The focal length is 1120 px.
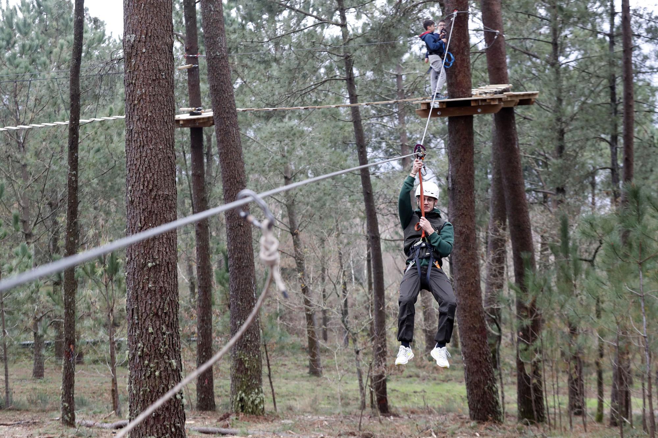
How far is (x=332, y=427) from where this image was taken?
2091 centimetres

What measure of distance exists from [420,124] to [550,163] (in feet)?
35.4

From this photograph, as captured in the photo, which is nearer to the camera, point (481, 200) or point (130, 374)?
point (130, 374)

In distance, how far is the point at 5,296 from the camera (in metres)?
24.8

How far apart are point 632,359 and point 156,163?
9.95 metres

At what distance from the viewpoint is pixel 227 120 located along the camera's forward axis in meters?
19.2

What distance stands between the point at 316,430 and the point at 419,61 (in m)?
19.4

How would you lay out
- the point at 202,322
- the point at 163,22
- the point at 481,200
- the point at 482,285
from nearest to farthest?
1. the point at 163,22
2. the point at 202,322
3. the point at 481,200
4. the point at 482,285

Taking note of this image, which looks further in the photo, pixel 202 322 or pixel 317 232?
pixel 317 232

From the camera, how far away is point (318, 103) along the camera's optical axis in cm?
3103

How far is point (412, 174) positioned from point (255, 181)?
29.8m

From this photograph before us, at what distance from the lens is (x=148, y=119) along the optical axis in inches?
429

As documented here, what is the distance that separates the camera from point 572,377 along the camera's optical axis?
20453 mm

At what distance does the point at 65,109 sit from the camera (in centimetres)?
2573

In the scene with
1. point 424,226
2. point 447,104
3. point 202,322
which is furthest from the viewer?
point 202,322

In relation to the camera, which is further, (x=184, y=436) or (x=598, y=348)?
(x=598, y=348)

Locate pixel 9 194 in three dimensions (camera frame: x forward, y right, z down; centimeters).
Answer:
(3025, -864, -68)

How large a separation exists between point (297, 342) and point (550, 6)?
1827cm

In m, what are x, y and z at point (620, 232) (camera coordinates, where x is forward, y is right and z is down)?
(17.75, 4.63, 0.22)

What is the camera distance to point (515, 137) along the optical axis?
19344 millimetres

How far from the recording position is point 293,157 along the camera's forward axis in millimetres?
35312

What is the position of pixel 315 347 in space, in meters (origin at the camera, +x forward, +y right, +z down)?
(42.25, -0.53, 4.87)

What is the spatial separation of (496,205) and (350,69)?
4.63m
